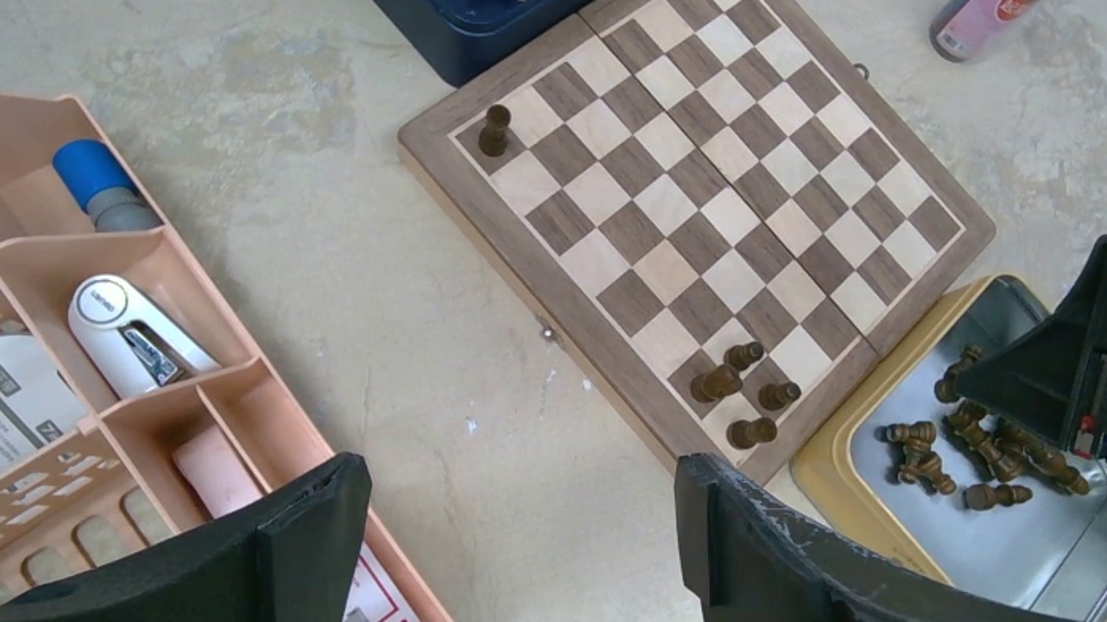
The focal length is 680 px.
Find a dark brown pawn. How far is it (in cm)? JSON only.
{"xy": [493, 141], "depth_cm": 38.0}
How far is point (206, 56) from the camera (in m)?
0.392
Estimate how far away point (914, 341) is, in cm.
41.5
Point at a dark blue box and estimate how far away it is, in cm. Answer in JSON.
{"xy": [460, 21], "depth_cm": 37.3}
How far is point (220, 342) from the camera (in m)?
0.329
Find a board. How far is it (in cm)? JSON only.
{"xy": [711, 208], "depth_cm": 41.5}
